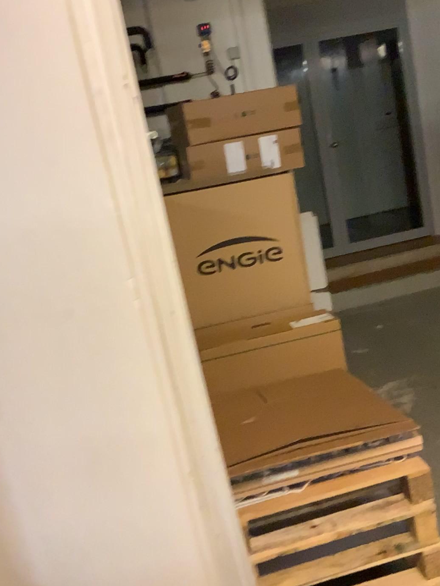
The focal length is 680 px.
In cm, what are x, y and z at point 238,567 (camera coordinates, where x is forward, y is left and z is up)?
(139, -4, -55)

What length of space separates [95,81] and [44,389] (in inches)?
19.0

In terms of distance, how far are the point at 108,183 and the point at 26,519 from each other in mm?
601

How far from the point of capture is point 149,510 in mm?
1120

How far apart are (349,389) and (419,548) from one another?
0.53 meters

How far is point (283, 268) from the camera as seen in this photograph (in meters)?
3.05

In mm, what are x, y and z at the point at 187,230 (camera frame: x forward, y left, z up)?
(2979, 141, 274)

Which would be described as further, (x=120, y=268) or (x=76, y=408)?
(x=76, y=408)

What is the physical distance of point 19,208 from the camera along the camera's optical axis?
1.01 metres

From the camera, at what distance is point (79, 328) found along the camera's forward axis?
1047 mm

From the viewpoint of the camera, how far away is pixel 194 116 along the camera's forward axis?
3.66 meters

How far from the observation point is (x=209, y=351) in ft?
9.52

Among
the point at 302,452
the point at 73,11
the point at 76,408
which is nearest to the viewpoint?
the point at 73,11

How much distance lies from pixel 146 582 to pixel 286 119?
2905 millimetres

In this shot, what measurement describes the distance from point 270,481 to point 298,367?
2.70 feet

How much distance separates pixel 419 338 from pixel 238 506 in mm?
2893

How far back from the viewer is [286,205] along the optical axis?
9.94ft

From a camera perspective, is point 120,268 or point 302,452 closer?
point 120,268

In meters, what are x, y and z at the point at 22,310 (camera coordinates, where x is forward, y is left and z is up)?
(1.06, 0.30, -0.03)

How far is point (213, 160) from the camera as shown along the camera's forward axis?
3523 millimetres

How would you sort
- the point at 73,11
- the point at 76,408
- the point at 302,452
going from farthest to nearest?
the point at 302,452, the point at 76,408, the point at 73,11

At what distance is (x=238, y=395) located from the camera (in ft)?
7.73
